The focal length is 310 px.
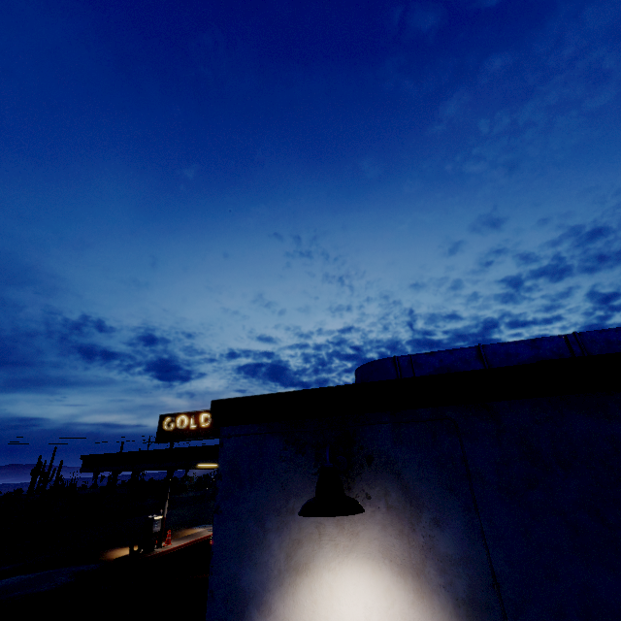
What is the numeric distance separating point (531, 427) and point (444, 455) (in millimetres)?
701

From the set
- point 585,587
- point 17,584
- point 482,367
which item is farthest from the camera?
point 17,584

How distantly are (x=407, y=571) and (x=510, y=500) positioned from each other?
925 mm

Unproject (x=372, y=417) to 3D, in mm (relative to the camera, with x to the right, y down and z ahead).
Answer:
(555, 965, 2795)

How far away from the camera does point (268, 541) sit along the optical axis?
2600 millimetres

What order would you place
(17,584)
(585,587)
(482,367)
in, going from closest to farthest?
1. (585,587)
2. (482,367)
3. (17,584)

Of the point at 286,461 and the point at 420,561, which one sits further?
the point at 286,461

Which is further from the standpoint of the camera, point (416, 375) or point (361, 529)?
point (416, 375)

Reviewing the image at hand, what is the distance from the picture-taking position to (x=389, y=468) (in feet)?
8.50

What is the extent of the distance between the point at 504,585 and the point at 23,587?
60.3ft

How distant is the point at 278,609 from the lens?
2.39 meters

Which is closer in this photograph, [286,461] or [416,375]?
[286,461]

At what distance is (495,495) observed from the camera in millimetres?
2326

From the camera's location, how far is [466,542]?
7.40 ft

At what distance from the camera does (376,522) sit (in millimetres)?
2453

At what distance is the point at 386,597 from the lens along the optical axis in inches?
88.5

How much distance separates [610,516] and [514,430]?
71 centimetres

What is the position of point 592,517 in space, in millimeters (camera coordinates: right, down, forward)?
(1938, 1424, 2135)

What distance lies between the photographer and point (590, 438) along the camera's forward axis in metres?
2.32

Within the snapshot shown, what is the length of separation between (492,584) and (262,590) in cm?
170

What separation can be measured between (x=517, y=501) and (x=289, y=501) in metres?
1.77

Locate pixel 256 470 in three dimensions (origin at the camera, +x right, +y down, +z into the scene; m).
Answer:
(-0.50, 1.48, 2.87)

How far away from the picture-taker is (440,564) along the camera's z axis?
2246 mm
